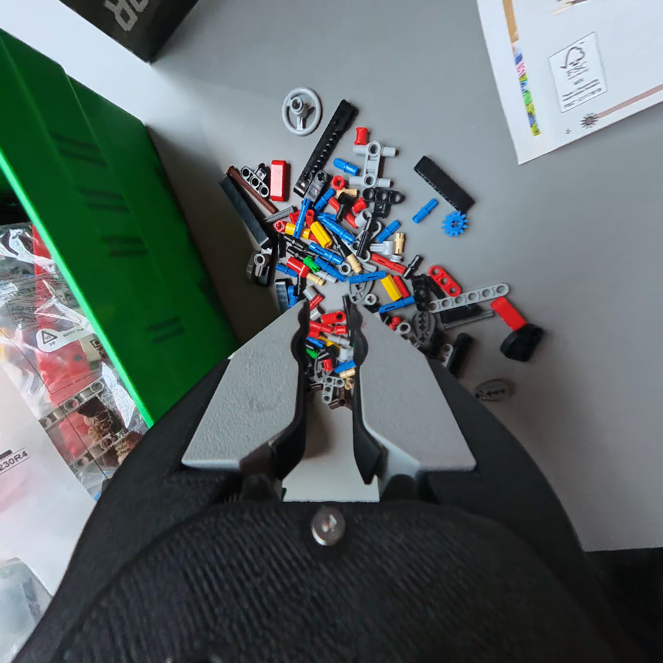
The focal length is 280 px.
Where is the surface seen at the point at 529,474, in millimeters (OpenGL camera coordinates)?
(44, -32, -62)

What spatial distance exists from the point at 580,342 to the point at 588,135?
0.113 m

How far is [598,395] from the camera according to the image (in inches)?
7.02

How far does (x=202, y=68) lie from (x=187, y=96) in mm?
19

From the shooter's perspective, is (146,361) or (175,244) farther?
(175,244)

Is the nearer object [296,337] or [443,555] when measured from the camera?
[443,555]

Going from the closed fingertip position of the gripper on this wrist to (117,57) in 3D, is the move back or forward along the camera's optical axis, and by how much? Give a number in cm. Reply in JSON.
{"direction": "forward", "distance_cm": 2.6}

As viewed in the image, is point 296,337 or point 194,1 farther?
point 194,1

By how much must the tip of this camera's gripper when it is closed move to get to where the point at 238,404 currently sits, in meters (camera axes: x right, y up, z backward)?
(-0.026, -0.035, 0.074)

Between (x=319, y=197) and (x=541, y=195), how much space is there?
0.412 feet

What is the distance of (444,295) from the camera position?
0.177m

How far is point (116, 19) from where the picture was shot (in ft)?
0.478

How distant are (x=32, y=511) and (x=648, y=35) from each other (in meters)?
0.373

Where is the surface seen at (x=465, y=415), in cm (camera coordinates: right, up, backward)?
(3.6, -2.3, -7.5)

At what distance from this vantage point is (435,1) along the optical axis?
13.9 centimetres

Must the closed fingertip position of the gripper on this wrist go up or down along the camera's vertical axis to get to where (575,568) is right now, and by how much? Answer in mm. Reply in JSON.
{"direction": "down", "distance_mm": 56}

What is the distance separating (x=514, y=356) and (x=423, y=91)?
0.531 ft

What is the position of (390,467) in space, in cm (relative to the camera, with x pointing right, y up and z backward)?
(1.4, -3.3, -6.8)

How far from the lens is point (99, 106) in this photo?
0.153m

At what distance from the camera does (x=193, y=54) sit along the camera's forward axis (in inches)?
6.64

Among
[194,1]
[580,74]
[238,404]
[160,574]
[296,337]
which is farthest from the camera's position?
[194,1]

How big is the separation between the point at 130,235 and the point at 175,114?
3.82 inches

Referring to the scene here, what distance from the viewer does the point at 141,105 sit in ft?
0.603

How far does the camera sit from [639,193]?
0.145 metres

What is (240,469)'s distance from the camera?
0.206 feet

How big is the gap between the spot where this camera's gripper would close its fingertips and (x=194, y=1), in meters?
0.191

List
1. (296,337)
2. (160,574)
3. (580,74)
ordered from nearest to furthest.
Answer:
(160,574) < (296,337) < (580,74)
